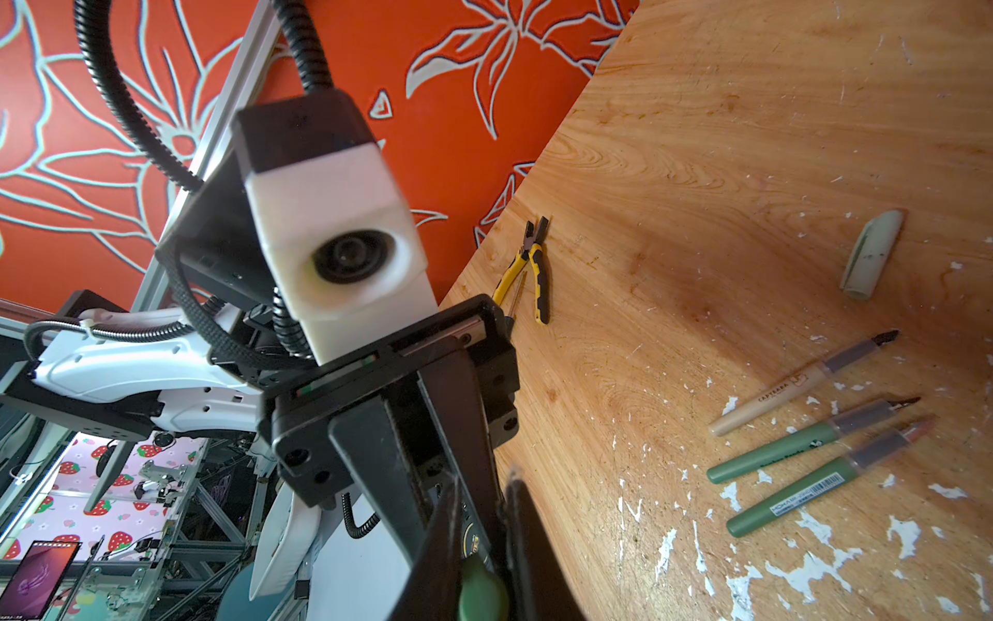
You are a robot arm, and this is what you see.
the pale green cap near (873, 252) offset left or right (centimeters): right 26
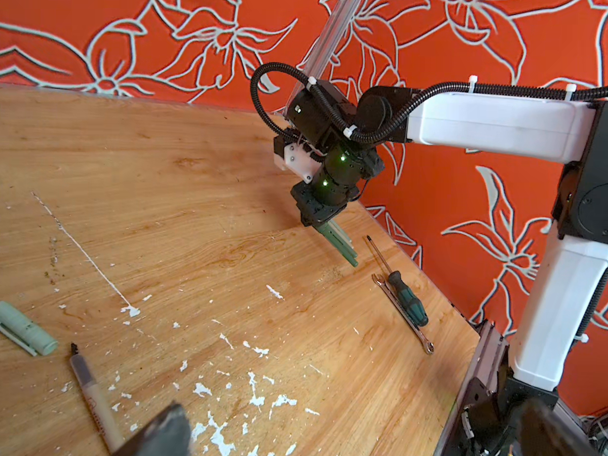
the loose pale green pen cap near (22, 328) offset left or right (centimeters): left 27
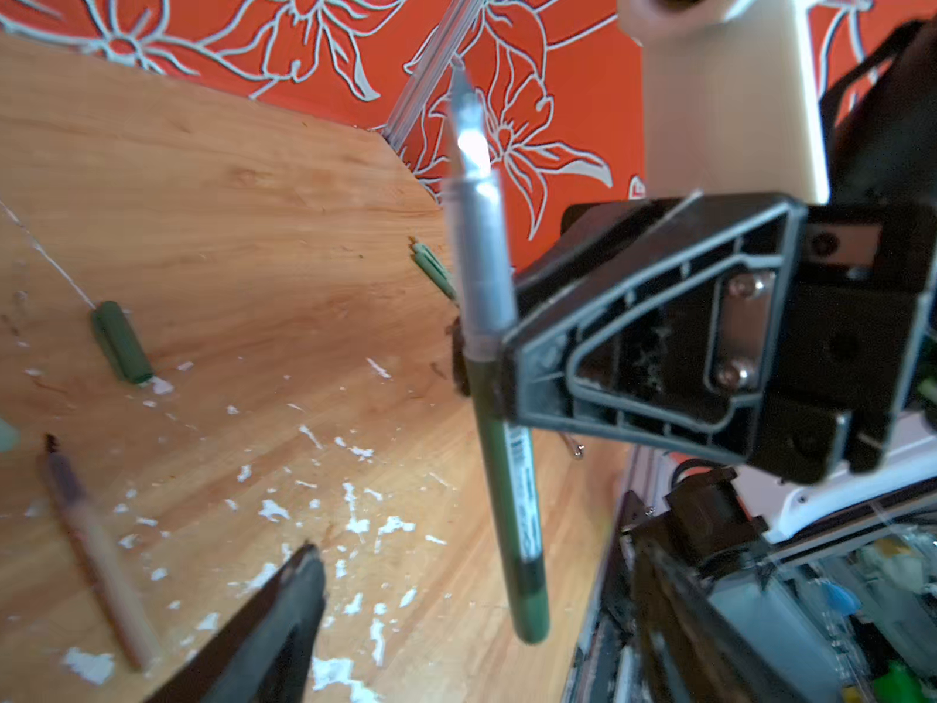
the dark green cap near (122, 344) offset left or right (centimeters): left 22
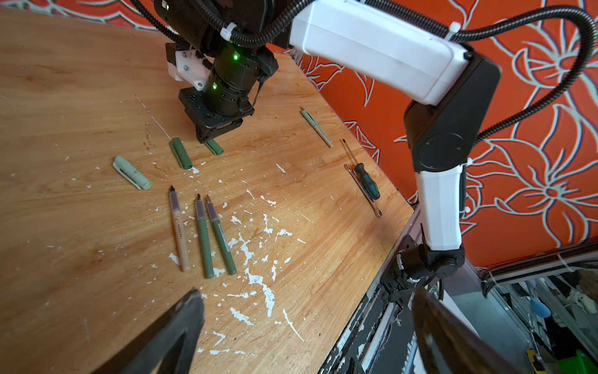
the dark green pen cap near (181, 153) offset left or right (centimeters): left 20
